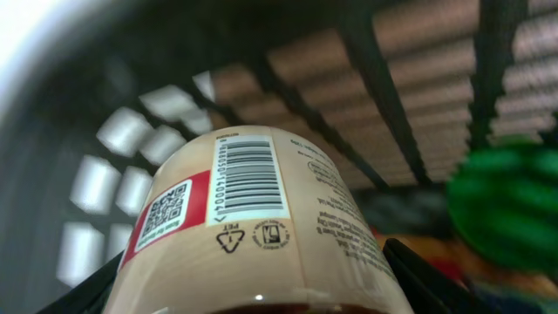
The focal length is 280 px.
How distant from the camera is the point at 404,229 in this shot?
251 millimetres
